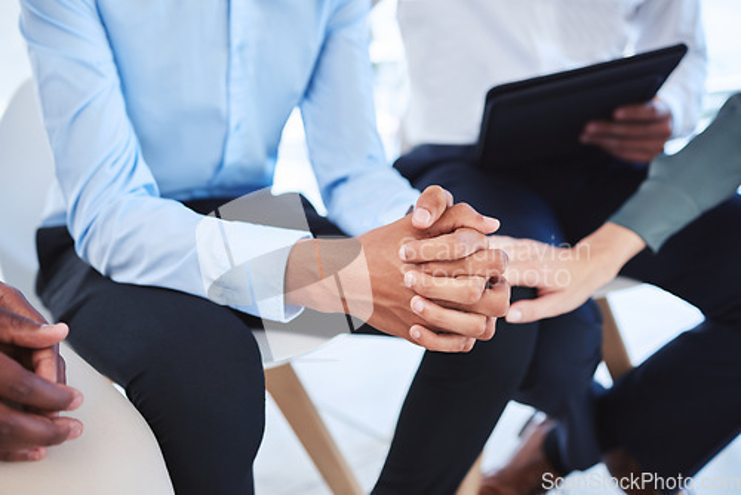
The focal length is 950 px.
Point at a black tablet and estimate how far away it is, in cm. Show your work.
Position in the image: (566, 105)
Edges: (477, 147), (686, 51)
Apparent size = sqrt((686 - 477)^2 + (147 - 51)^2) = 230 px
Real size ≈ 23.0 cm
Distance = focal length * real size / apparent size = 950 * 23.0 / 230 = 95.0 cm
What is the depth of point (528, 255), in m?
0.870
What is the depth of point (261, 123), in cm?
94.0
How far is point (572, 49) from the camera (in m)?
1.103
